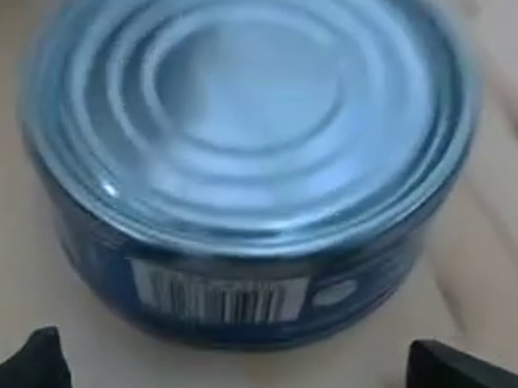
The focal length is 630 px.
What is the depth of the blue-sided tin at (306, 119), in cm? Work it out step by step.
Real size ≈ 7.3 cm
Edge pixels: (57, 203), (468, 65)
Apparent size = √((468 - 57)² + (203 - 65)²) = 434 px
Depth = focal length · real size / apparent size = 630 · 7.3 / 434 = 10.6 cm
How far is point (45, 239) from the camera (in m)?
0.14
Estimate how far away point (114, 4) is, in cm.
11.5
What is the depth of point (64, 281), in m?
0.13
